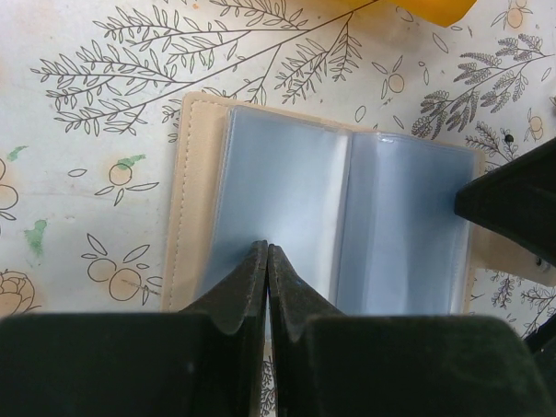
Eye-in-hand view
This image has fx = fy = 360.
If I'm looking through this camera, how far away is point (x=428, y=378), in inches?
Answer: About 1.2 inches from the camera.
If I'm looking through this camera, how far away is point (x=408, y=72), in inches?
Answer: About 7.0 inches from the camera.
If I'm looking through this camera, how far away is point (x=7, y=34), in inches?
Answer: About 4.7 inches from the camera.
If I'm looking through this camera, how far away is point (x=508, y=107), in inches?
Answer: About 7.9 inches from the camera.
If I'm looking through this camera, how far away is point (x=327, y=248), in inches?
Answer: About 6.4 inches from the camera.
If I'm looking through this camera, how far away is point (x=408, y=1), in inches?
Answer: About 5.5 inches from the camera.
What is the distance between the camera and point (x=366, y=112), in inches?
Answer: Close to 6.7 inches.
